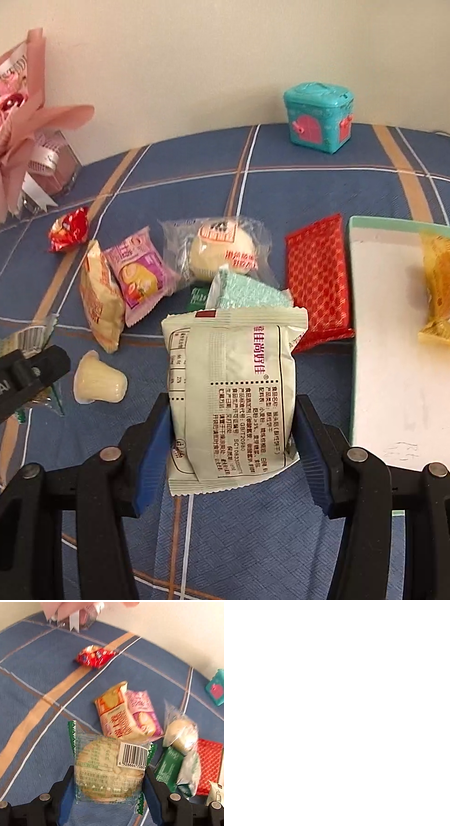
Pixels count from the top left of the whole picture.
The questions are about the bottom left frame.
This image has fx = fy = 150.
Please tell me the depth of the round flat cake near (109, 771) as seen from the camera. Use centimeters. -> approximately 9.3 centimeters
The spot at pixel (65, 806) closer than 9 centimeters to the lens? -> yes
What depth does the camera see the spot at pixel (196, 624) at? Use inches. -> approximately 12.9 inches
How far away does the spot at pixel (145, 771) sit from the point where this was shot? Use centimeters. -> approximately 9.9 centimeters
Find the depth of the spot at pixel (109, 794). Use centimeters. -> approximately 8.9 centimeters
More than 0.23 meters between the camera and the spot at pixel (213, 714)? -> yes
